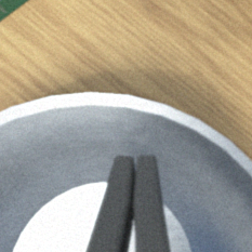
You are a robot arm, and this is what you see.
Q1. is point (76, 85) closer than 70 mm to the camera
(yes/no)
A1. No

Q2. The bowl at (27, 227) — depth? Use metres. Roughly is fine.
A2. About 0.13 m

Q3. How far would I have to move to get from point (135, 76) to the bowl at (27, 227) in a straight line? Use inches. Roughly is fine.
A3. About 3 in

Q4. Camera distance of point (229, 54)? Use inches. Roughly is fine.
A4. About 5 in

